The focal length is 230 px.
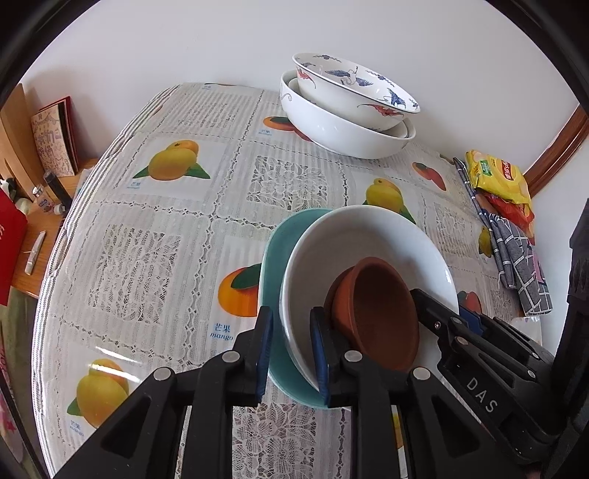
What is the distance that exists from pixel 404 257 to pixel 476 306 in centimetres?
20.0

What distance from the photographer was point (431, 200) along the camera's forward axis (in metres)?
0.284

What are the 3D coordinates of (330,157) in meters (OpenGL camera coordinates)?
(0.049, 0.125, -0.264)

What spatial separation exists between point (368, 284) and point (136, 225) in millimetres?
194

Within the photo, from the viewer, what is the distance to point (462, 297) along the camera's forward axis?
22.5 cm

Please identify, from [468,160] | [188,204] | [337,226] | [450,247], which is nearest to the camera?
[337,226]

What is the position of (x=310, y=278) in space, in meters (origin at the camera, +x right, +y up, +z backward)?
(0.011, -0.012, -0.125)

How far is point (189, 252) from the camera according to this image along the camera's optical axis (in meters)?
0.171

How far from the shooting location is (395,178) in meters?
0.278

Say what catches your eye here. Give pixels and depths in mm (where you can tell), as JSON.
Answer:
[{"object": "fruit-print cloth", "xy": [177, 236], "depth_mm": 174}, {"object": "white bowl", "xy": [364, 236], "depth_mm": 146}, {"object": "grey checked cloth", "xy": [515, 258]}, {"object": "teal plate", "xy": [271, 265], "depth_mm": 145}, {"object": "book", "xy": [55, 140]}, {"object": "brown clay dish", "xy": [379, 310], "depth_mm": 130}]

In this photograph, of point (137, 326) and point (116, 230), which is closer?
point (137, 326)

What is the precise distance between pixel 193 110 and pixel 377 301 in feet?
1.085

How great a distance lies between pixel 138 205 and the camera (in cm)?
17.6

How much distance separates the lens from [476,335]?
0.085 m

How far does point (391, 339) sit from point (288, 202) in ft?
0.498

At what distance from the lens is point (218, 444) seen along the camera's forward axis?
40 mm

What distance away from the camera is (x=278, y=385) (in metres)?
0.114

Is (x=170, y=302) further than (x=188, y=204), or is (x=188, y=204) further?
(x=188, y=204)
